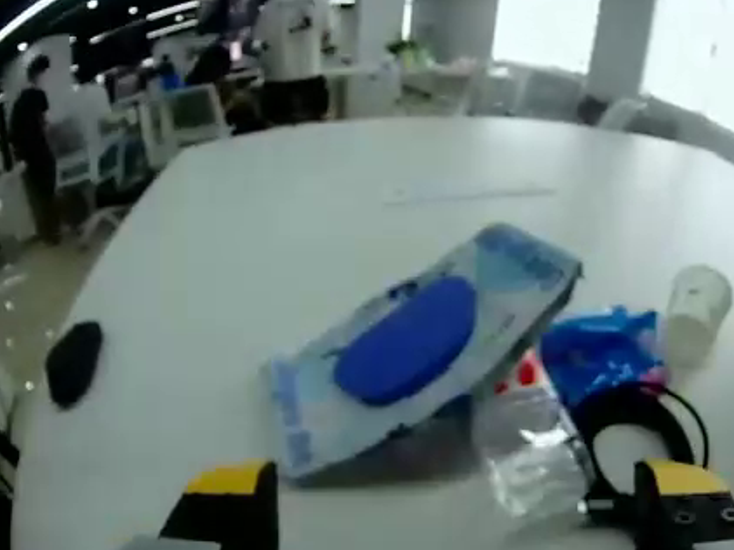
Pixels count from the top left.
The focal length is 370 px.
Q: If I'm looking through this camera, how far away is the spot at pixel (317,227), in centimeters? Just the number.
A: 46
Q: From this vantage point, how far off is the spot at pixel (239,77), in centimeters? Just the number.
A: 265
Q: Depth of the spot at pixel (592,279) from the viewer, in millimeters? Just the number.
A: 344
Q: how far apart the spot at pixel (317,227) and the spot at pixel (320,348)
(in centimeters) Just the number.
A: 22
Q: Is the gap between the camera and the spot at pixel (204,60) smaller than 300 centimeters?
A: yep
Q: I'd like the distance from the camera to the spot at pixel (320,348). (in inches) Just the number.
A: 10
